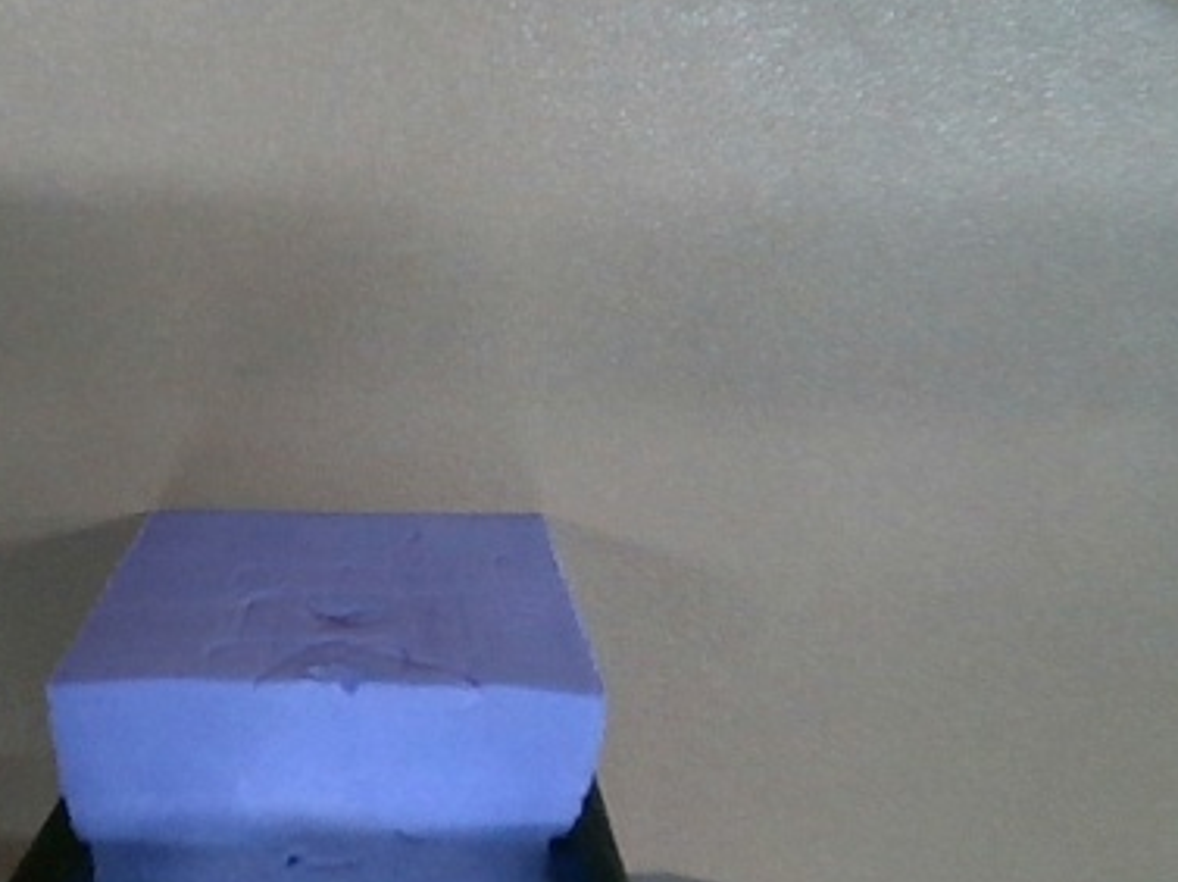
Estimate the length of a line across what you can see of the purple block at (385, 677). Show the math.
True size ≈ 5.7 cm
Endpoints: (54, 677), (598, 677)
Apparent size = 598 - 54 = 544 px
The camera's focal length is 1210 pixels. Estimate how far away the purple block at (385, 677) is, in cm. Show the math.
Depth = focal length · true size / apparent size = 1210 · 5.7 / 544 = 12.7 cm
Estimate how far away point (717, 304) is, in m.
0.18
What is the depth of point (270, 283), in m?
0.18
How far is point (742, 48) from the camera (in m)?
0.17
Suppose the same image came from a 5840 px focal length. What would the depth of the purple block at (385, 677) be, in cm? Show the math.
Depth = focal length · true size / apparent size = 5840 · 5.7 / 544 = 61.2 cm
